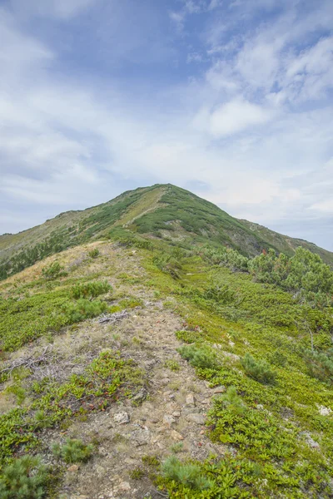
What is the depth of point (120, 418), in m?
5.422
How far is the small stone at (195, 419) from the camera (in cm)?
553.3
